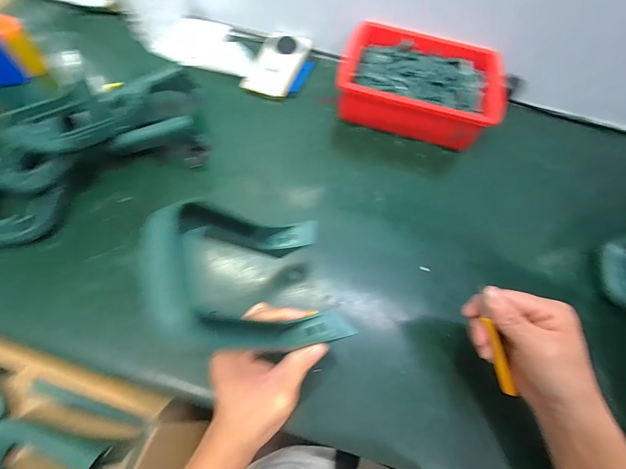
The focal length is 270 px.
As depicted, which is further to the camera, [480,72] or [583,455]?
[480,72]

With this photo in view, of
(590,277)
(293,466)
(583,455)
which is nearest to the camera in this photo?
(583,455)

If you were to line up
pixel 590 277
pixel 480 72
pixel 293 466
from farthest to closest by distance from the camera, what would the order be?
pixel 480 72 → pixel 590 277 → pixel 293 466

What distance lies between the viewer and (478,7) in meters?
1.103

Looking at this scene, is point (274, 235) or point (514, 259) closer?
point (274, 235)

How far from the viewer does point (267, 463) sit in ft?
1.124

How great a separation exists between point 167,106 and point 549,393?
589 millimetres

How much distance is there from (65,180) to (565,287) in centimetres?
71.7

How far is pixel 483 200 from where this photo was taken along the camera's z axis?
0.445 meters

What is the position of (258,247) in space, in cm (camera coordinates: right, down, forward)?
(-5.6, 1.3, 27.4)

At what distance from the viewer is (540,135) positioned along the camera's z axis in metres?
0.460

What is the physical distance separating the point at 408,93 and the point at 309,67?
0.190 metres

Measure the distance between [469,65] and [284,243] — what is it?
462mm

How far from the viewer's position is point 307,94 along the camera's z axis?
0.494 metres

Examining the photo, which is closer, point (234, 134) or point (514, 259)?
point (514, 259)

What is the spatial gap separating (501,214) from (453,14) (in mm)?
1310

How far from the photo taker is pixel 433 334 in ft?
1.086

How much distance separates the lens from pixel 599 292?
36.4 centimetres

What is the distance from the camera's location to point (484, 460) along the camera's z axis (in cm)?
28.7

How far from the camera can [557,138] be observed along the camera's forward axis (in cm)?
46.4

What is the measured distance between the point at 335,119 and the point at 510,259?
369 millimetres

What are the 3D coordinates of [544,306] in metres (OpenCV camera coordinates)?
(0.205, 0.064, 0.237)

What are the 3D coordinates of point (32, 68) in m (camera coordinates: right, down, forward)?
(-0.491, -0.290, 0.470)
